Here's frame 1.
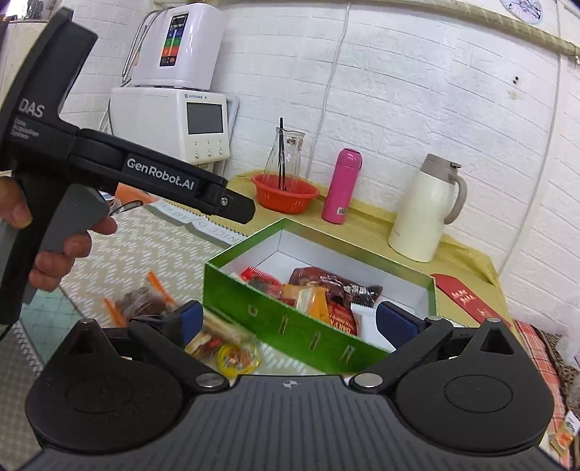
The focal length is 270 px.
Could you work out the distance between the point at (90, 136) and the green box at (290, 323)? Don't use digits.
twenty-four centimetres
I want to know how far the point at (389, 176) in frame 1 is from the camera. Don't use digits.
seventy-one centimetres
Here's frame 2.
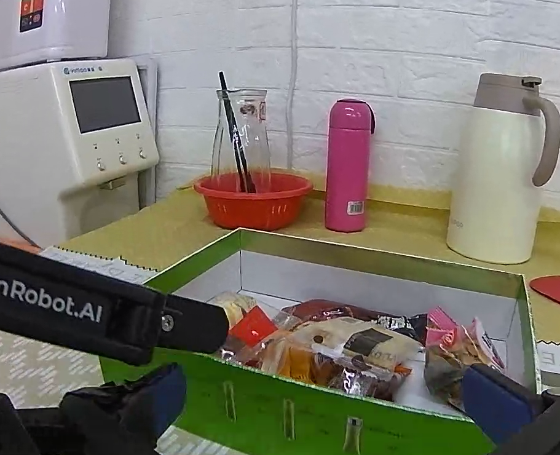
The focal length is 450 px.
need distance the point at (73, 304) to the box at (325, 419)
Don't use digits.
seventeen centimetres
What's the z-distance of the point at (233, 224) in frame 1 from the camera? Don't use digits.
fifty-seven centimetres
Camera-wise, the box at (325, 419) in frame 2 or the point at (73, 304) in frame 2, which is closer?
the point at (73, 304) in frame 2
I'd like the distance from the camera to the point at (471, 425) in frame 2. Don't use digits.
nineteen centimetres
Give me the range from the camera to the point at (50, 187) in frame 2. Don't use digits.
seventy-five centimetres
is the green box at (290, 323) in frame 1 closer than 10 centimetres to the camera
no
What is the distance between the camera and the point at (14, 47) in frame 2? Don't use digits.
seventy-four centimetres
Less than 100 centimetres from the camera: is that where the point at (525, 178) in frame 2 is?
yes
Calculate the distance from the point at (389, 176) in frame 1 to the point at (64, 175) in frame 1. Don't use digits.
seventy-three centimetres
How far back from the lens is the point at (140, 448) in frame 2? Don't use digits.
seven centimetres
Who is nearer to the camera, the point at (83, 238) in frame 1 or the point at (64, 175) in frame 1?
the point at (64, 175) in frame 1
